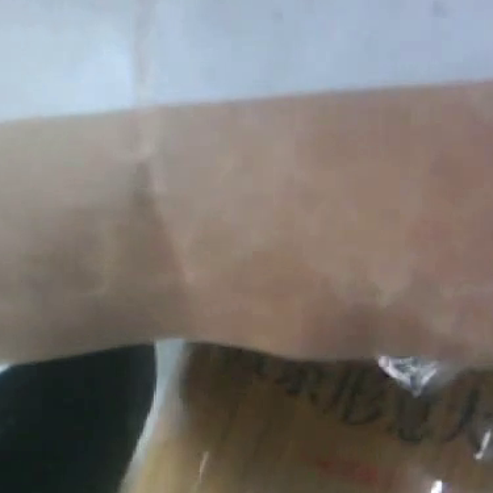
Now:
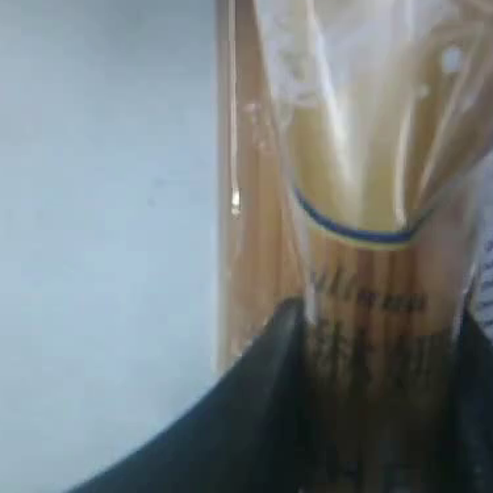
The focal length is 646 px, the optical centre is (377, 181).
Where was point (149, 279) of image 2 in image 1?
out of view
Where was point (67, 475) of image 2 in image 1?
out of view
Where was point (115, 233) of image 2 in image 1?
out of view
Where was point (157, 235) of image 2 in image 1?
out of view
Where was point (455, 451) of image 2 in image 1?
on the gripper
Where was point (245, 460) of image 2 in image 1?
on the gripper
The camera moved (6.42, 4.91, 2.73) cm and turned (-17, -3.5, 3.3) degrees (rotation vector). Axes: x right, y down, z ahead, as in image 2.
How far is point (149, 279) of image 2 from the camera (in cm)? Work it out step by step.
Match in image 1: out of view, so can't triangulate
Depth by eye ≈ 14.5 cm
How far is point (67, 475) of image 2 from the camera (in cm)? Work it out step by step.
Match in image 1: out of view, so can't triangulate
Depth by eye ≈ 16.5 cm
